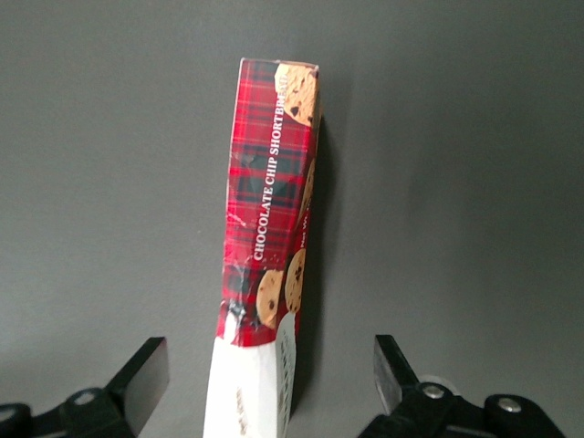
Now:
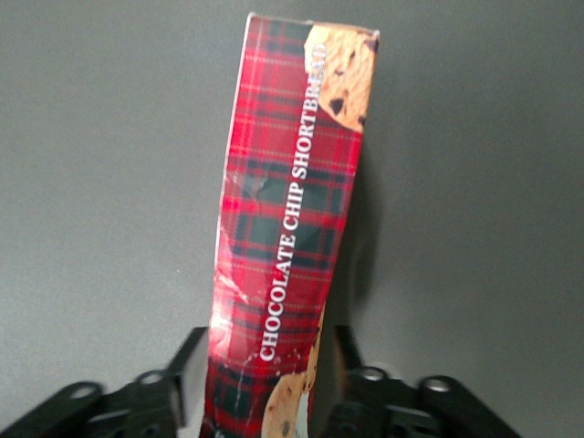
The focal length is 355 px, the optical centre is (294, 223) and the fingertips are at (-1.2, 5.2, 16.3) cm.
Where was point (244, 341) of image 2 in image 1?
[244, 249]
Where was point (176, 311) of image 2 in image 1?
[198, 261]
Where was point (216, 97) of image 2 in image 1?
[222, 104]
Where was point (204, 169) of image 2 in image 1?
[215, 157]
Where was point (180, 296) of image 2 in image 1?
[201, 250]
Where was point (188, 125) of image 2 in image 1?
[202, 126]
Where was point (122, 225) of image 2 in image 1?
[158, 200]
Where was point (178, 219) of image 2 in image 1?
[198, 194]
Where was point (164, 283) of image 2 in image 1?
[189, 241]
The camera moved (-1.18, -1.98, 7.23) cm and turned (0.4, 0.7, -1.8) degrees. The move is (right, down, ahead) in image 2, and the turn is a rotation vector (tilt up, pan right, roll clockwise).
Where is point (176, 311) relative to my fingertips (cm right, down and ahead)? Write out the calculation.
Same point in image 1: (198, 261)
Lens distortion: small
With the camera's turn undone = (198, 261) rotated by (-0.4, -0.7, 1.8) degrees = (192, 261)
Disparity in y = 261 − 311 = -50 px
Pixels from centre = 261 − 223 = 38 px
Depth = (focal length × move down − pixels from centre × move ahead) / disparity = (355 × (-1.98) − 38 × 7.23) / (-50) = (-702.9 − 274.74) / (-50) = -977.64 / (-50) = 19.6 cm
Right of the camera = (x − centre x) × depth / focal length = (176 − 294) × 19.6 / 355 = -6.5 cm
Down from the camera = (y − centre y) × depth / focal length = (311 − 223) × 19.6 / 355 = 4.9 cm
Offset = (right, down, depth) − fingertips = (-6.5, 4.9, 19.6) − (-1.2, 5.2, 16.3) = (-5.3, -0.3, 3.3) cm
If I closed now, would that point be between the fingertips? no
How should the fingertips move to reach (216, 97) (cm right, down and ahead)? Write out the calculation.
Same point in image 1: (222, 104)
Lens distortion: small
With the camera's turn undone = (222, 104) rotated by (-0.4, -0.7, 1.8) degrees = (221, 104)
Disparity in y = 104 − 97 = 7 px, too small to triangulate
Depth ≈ 18.6 cm
Right of the camera = (x − centre x) × depth / focal length = (216 − 294) × 18.6 / 355 = -4.1 cm
Down from the camera = (y − centre y) × depth / focal length = (97 − 223) × 18.6 / 355 = -6.6 cm
Offset = (right, down, depth) − fingertips = (-4.1, -6.6, 18.6) − (-1.2, 5.2, 16.3) = (-2.9, -11.8, 2.3) cm
If I closed now, would that point be between the fingertips? no
